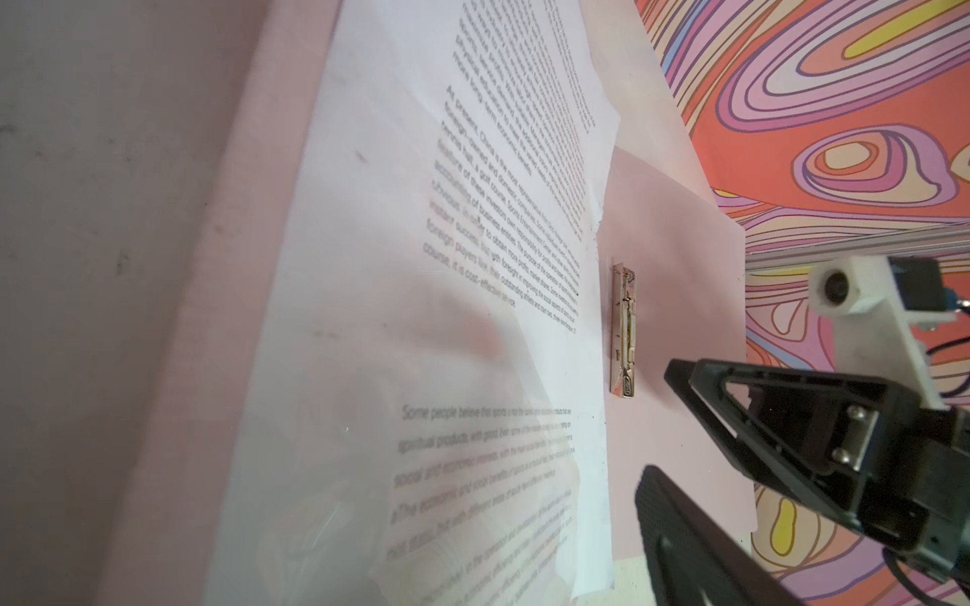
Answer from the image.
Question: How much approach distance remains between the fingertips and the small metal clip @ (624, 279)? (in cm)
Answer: roughly 18.5 centimeters

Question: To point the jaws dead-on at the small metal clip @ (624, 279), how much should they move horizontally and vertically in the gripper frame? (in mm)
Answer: right 112 millimeters and down 20 millimeters

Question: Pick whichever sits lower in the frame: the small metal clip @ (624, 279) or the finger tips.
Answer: the finger tips

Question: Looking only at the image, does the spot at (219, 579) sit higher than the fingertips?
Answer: no

